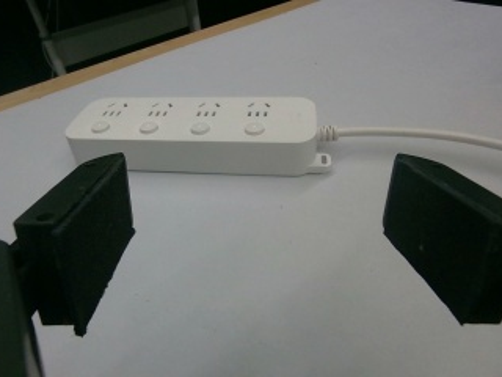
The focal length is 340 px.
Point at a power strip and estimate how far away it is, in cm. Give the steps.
Location: (225, 135)
Endpoints: (66, 136), (316, 136)
Span in the image = 316 − 66 = 250 px
Actual span ≈ 19.2 cm
Depth = focal length × actual span ÷ span in the image = 340 × 19.2 ÷ 250 = 26.1 cm
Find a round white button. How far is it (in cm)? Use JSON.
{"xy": [254, 129], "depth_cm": 25.2}
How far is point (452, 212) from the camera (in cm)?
8.0
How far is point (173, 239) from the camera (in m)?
0.220
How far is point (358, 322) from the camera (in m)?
0.168
